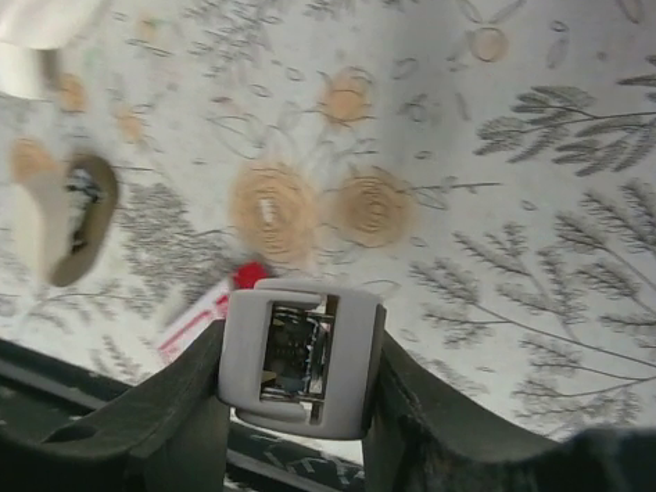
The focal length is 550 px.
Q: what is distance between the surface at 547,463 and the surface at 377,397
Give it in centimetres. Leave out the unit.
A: 6.6
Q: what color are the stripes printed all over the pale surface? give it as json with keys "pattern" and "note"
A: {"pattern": "leaves, branches and round swirls", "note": "the surface isn't striped, it has a plant-like print"}
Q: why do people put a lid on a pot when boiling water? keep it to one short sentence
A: it traps heat so the water boils faster.
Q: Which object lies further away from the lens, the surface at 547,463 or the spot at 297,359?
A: spot at 297,359
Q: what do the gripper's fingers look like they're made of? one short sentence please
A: they look like they're made of black plastic or rubber.
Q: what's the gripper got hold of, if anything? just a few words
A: a pale grey casing with an opening
